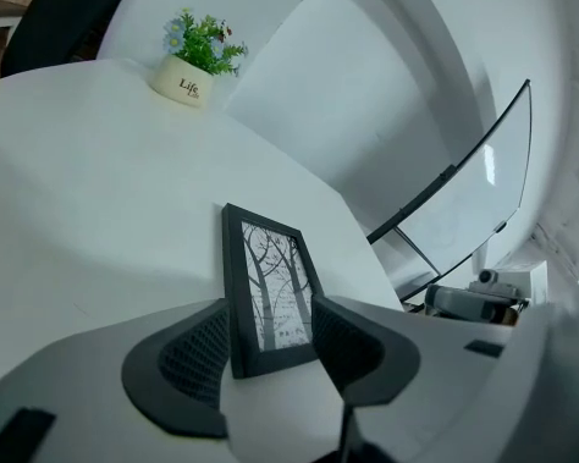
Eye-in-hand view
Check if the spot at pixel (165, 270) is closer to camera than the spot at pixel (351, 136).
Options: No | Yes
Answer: Yes
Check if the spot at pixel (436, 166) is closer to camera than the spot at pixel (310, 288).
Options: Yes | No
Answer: No
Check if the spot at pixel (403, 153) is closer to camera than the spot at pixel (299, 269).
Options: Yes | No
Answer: No
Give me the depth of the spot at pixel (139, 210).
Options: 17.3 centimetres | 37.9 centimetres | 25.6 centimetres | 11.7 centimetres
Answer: 11.7 centimetres
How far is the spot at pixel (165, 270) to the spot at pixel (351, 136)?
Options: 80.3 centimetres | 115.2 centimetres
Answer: 80.3 centimetres
